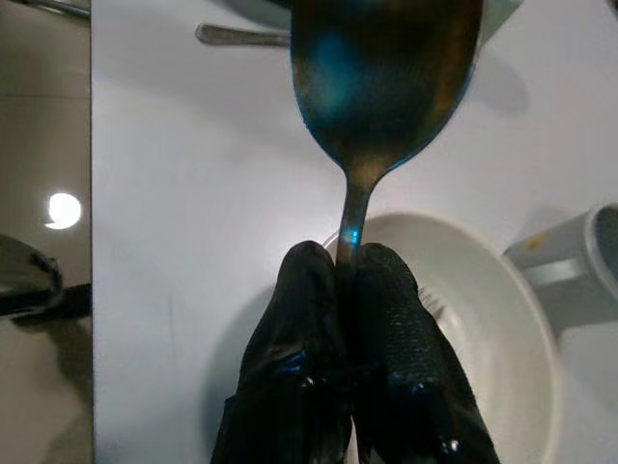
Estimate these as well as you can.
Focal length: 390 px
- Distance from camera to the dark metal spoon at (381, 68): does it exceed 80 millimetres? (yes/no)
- yes
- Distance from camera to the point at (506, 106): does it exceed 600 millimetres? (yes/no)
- no
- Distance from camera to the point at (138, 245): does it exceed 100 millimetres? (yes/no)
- yes
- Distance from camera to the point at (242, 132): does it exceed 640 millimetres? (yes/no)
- no
